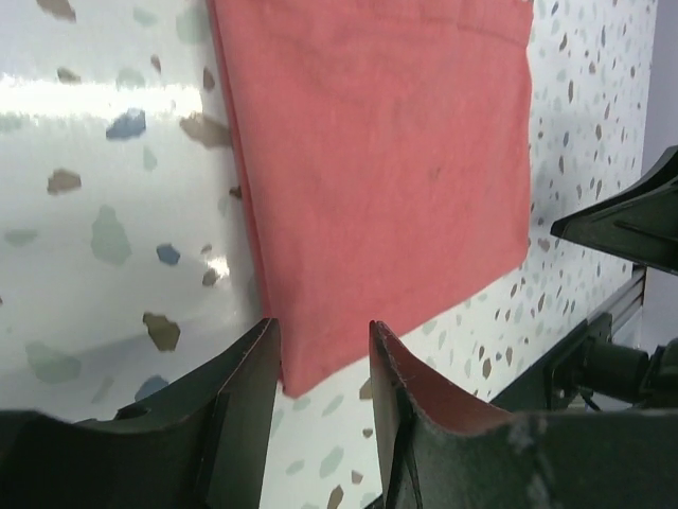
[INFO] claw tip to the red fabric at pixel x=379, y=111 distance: 11.6 cm
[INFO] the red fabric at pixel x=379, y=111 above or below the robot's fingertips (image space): above
